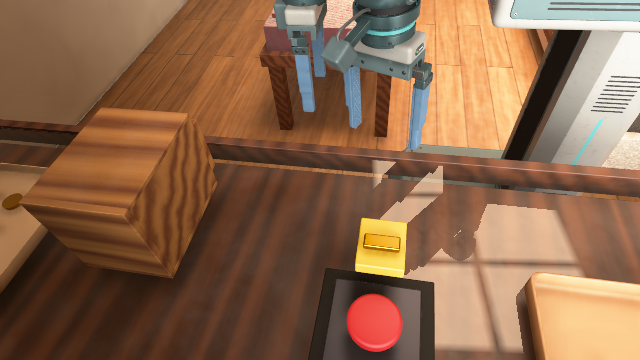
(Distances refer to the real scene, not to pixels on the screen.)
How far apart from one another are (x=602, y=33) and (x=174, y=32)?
2.657 meters

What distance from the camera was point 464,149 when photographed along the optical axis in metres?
1.413

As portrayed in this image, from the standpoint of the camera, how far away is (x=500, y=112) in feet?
6.298

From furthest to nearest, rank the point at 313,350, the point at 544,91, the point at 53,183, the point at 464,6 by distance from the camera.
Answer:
the point at 464,6 > the point at 544,91 > the point at 53,183 > the point at 313,350

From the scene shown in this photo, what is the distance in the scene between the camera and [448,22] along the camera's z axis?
2.541 metres

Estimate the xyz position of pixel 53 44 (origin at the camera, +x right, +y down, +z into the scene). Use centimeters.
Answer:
(-134.2, -68.3, 191.7)

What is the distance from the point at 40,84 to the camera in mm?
1868

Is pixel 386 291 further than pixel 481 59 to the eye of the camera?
No

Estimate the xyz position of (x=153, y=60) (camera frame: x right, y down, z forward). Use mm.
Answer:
(-1090, -783, 2493)

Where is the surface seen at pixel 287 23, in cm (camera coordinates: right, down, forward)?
(-4.1, -19.8, 48.2)

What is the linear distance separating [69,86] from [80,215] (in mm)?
1988

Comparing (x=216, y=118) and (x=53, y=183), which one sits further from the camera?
(x=216, y=118)

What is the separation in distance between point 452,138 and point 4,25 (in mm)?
2083

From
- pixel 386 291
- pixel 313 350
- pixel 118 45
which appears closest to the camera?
pixel 313 350

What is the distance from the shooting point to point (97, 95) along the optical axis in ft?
7.322

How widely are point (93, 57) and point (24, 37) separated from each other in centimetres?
41.8

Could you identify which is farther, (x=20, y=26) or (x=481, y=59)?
(x=481, y=59)

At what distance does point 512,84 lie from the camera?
6.759 feet

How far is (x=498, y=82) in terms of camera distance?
2080 mm

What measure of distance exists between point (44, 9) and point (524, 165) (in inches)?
87.70

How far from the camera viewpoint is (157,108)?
2148 millimetres

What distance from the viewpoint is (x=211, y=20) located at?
2.806 m

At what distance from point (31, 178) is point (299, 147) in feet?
1.607
